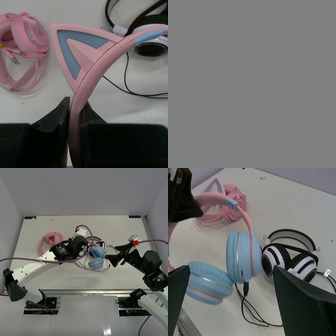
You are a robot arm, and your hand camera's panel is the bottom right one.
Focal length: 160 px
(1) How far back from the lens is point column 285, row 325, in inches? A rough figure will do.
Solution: 5
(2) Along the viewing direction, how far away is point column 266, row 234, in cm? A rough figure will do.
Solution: 57
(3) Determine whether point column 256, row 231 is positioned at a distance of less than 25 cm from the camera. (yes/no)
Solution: no
